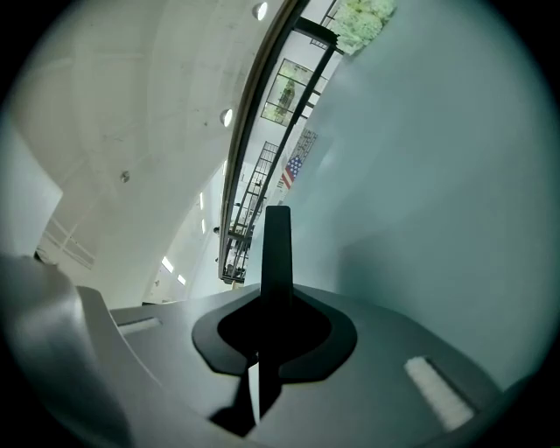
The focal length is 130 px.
**Checking: how far is point <351, 265> from my camera right now?**
around 10.3 centimetres

**i need the depth for point <394, 206>**
around 7.9 centimetres

**What distance separates point <299, 273> from the camera?**
around 18.1 centimetres

**Check which of point <370, 183> and point <164, 155> is farther from the camera.**
point <164, 155>

**Of the two, point <353, 199> and point <331, 181>, which one is farther back?**
point <331, 181>

